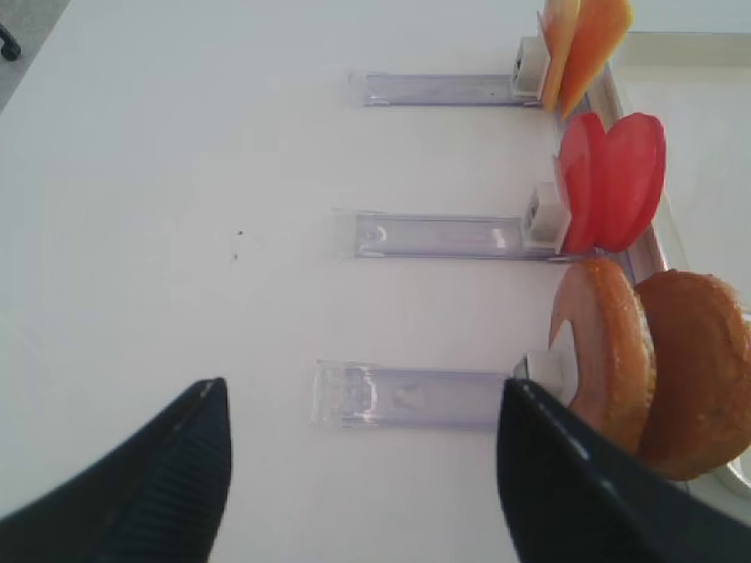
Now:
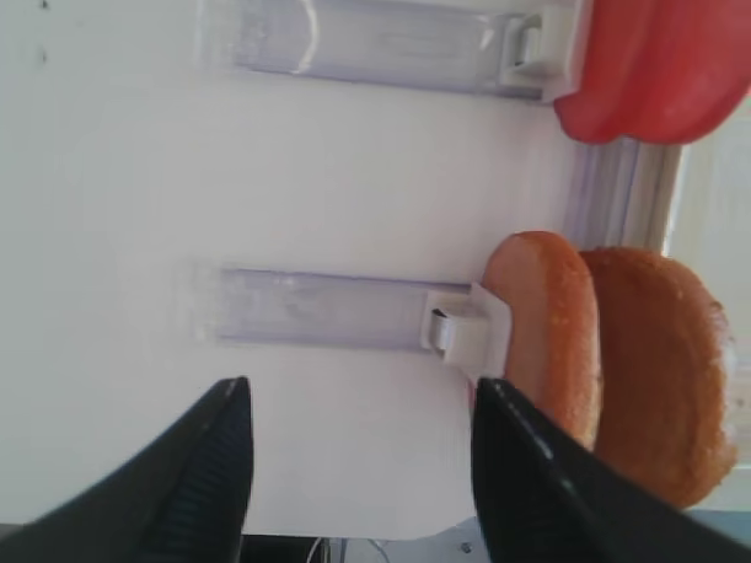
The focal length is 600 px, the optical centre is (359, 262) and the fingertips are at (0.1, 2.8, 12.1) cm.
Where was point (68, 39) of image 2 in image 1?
[253, 246]
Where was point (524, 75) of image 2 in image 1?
[539, 240]
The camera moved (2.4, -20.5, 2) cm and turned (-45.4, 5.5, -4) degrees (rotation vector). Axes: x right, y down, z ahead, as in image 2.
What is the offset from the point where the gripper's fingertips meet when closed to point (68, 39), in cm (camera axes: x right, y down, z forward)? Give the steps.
Match in image 1: (253, 246)
Lens distortion: small
Without the rotation = (253, 246) rotated by (45.4, -5.5, 4) degrees = (147, -408)
Parallax in y = -408 - 39 = -447 px
Pixels from centre = -408 - 262 = -670 px
Depth = (focal length × move down - pixels from centre × move ahead) / parallax = (600 × (-20.5) - (-670) × 2) / (-447) = (-12300 - (-1340)) / (-447) = -10960 / (-447) = 24.5 cm
Right of the camera ≈ -11.8 cm
Down from the camera ≈ -9.0 cm
From the fingertips = (right, down, depth) - fingertips = (-11.8, -9.0, 24.5) - (0.1, 2.8, 12.1) = (-11.9, -11.8, 12.4) cm
Between the fingers? no
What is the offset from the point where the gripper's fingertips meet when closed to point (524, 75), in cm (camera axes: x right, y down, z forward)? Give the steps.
Match in image 1: (539, 240)
Lens distortion: small
Without the rotation = (539, 240) rotated by (45.4, -5.5, 4) degrees = (565, -359)
Parallax in y = -359 - 75 = -434 px
Pixels from centre = -359 - 262 = -621 px
Depth = (focal length × move down - pixels from centre × move ahead) / parallax = (600 × (-20.5) - (-621) × 2) / (-434) = (-12300 - (-1242)) / (-434) = -11058 / (-434) = 25.5 cm
Right of the camera = (x - centre x) × depth / focal length = (524 - 359) × 25.5 / 600 = 7.0 cm
Down from the camera = (y - centre y) × depth / focal length = (75 - 262) × 25.5 / 600 = -7.9 cm
From the fingertips = (right, down, depth) - fingertips = (7.0, -7.9, 25.5) - (0.1, 2.8, 12.1) = (6.9, -10.7, 13.4) cm
Between the fingers? no
